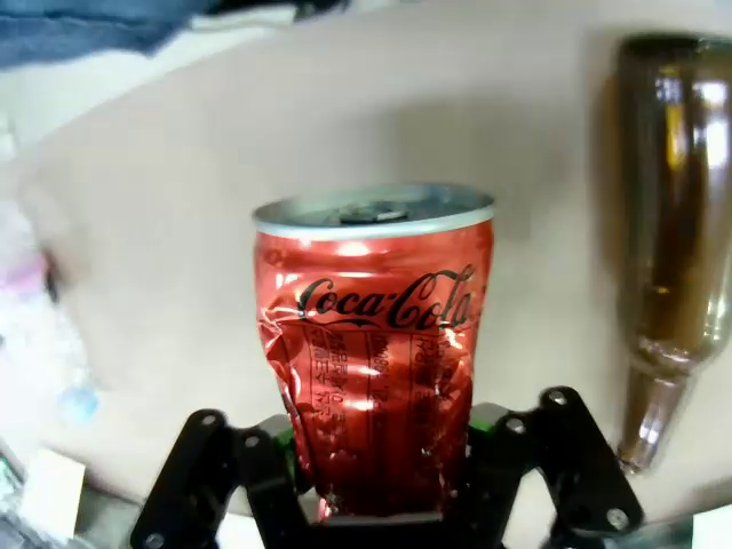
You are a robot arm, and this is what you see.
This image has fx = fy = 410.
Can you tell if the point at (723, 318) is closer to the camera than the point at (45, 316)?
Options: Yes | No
Yes
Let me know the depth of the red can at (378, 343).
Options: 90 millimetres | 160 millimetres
90 millimetres
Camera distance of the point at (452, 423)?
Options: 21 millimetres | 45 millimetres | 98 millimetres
98 millimetres
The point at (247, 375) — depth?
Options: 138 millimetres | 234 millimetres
234 millimetres
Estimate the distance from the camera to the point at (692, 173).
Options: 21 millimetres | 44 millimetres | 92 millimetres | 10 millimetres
92 millimetres
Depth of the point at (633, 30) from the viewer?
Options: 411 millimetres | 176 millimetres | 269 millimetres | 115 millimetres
115 millimetres
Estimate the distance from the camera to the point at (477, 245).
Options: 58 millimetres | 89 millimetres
89 millimetres
